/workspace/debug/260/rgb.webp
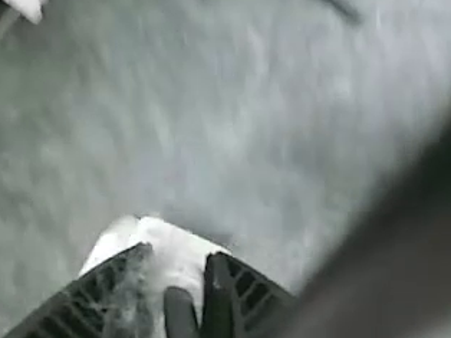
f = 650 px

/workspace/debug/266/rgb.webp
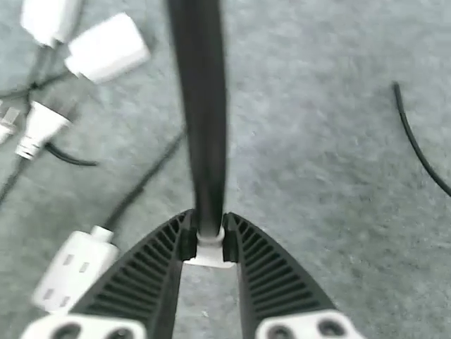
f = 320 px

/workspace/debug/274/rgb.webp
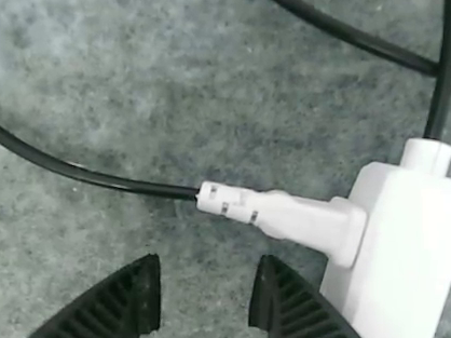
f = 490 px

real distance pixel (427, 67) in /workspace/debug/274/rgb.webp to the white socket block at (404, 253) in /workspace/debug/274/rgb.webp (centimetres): 4.7
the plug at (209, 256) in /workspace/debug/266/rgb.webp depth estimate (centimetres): 12.5
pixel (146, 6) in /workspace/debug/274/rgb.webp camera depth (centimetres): 12.3
